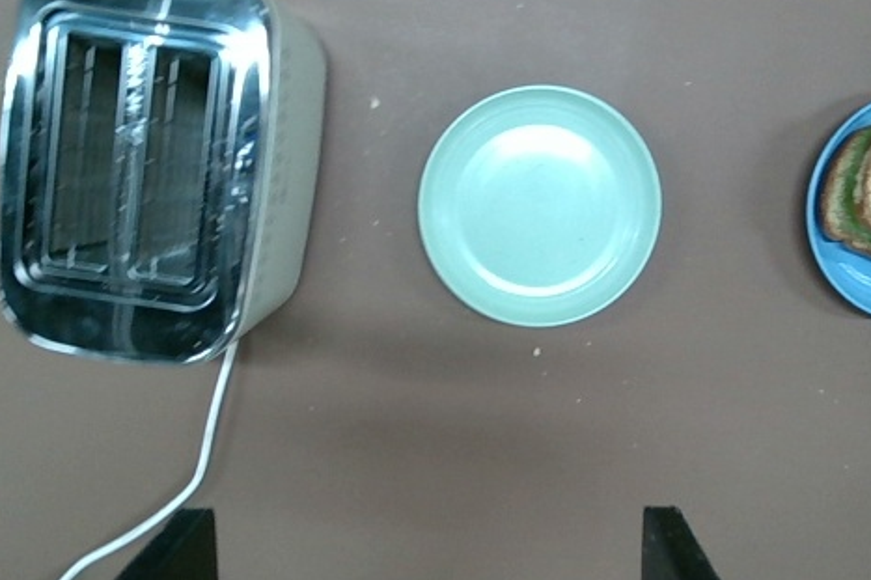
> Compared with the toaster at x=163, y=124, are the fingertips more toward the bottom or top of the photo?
The fingertips are closer to the bottom edge than the toaster at x=163, y=124.
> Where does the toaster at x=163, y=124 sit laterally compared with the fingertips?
Approximately 18.2 centimetres to the left.
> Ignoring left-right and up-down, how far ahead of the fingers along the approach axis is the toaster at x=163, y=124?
The toaster at x=163, y=124 is 28.6 centimetres ahead.
